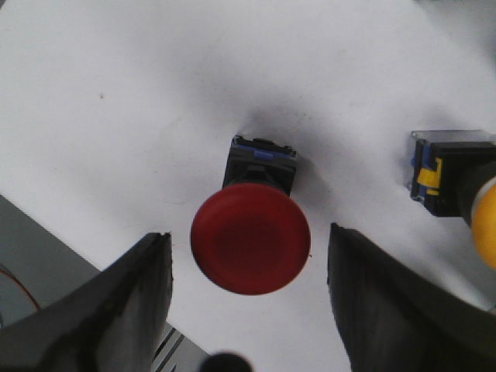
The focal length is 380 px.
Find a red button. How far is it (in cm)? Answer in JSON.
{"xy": [250, 232], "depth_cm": 11.9}
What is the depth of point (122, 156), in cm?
19.5
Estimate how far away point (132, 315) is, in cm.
8.5
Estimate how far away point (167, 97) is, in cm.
18.5
